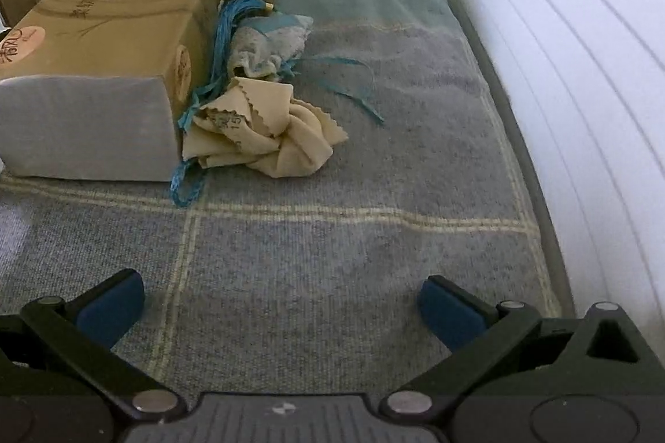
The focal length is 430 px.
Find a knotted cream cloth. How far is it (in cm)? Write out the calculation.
Pixel: (255, 126)
Edges: (261, 171), (273, 83)
Span in the image = √((273 - 261)² + (171 - 83)²) = 89 px
Physical span ≈ 3.8 cm
Distance = focal length · physical span / span in the image = 430 · 3.8 / 89 = 18.4 cm
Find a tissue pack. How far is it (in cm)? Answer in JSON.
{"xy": [84, 92], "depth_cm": 14.7}
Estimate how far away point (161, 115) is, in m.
0.155
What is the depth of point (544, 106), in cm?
20.3
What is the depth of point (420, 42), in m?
0.258
